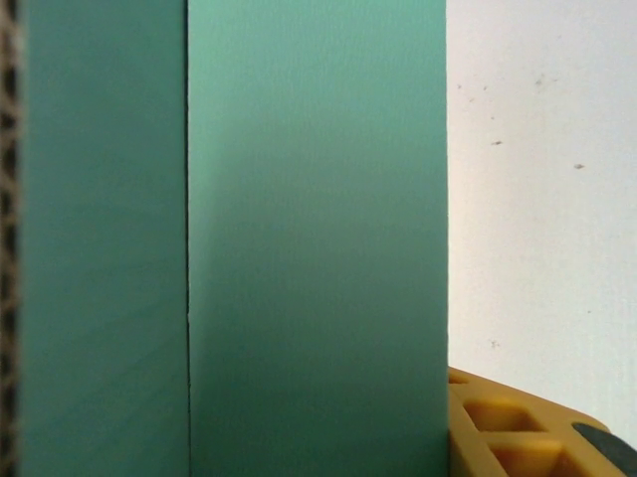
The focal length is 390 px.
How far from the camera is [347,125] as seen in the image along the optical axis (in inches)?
2.39

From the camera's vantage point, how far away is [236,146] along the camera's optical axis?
0.061 m

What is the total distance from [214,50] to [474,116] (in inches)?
9.10

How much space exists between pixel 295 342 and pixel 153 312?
21 millimetres

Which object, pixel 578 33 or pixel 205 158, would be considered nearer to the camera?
pixel 205 158

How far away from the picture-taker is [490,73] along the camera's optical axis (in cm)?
25.1

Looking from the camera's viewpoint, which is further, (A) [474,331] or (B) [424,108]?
(A) [474,331]

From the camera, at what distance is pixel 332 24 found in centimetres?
6.0

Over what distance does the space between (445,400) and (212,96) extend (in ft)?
0.195

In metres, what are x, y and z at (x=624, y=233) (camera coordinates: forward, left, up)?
(0.191, -0.153, 0.003)

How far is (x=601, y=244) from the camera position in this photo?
19.6cm

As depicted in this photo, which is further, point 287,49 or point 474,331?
point 474,331

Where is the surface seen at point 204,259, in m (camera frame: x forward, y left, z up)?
(0.061, 0.017, -0.003)

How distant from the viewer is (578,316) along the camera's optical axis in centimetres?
19.6

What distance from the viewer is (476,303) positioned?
8.94 inches

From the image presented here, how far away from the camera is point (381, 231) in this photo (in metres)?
0.061

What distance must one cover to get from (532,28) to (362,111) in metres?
0.247

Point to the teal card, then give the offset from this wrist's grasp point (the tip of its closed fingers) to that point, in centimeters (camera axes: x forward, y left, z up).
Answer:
(300,239), offset (-3.2, 0.4, 3.4)
